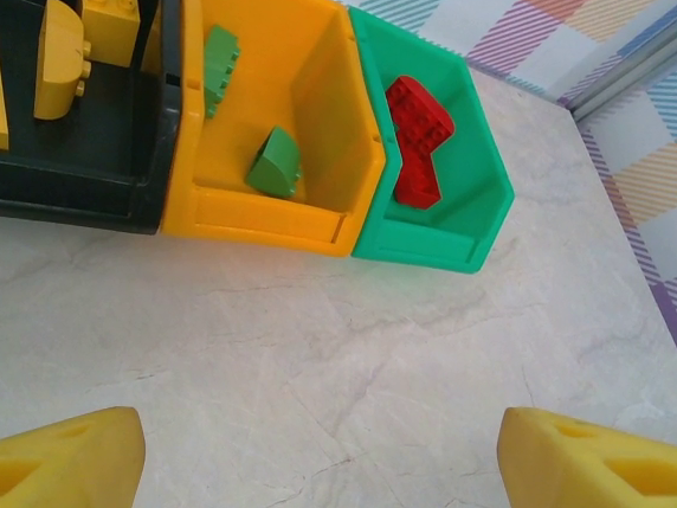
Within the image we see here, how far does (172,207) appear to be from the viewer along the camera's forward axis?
0.765 feet

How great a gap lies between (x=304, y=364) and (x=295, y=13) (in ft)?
0.786

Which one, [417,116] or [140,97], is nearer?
[140,97]

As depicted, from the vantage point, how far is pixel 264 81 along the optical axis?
1.203 feet

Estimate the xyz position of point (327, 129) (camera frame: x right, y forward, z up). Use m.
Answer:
(-0.008, 0.326, 0.087)

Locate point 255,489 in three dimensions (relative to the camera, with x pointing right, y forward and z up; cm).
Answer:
(-4.3, 23.6, -12.2)

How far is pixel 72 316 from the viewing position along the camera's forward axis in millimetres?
225

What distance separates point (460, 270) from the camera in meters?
0.358

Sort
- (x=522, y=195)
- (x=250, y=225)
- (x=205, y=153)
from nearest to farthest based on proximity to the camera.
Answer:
(x=250, y=225), (x=205, y=153), (x=522, y=195)

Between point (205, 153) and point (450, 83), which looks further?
point (450, 83)

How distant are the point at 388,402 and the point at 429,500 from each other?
0.063m

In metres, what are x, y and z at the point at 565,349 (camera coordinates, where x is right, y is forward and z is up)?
(0.208, 0.434, -0.088)

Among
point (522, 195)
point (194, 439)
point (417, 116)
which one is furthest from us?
point (522, 195)

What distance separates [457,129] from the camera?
39.1 centimetres

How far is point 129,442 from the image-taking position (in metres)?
0.085

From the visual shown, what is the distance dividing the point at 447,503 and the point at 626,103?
2.200 feet

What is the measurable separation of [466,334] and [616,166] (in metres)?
0.508

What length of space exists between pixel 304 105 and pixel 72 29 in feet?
0.534

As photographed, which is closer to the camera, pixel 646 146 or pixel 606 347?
pixel 606 347

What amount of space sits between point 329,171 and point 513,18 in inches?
16.37

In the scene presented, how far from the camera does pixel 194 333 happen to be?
255mm

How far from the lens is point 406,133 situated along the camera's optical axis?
0.389 metres

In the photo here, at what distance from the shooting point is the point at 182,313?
256 mm
